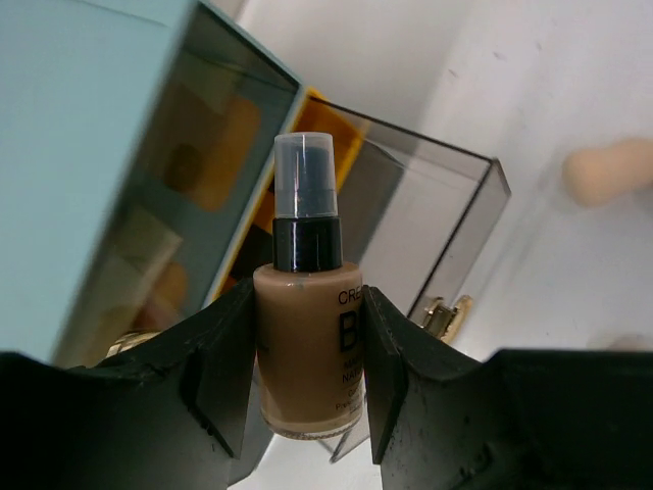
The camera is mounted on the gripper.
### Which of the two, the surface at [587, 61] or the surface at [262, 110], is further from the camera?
the surface at [587, 61]

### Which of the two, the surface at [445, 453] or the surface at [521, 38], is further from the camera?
the surface at [521, 38]

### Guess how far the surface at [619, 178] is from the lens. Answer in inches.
around 9.7 inches

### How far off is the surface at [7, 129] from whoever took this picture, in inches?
around 9.4 inches

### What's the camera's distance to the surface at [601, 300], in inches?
around 10.5 inches

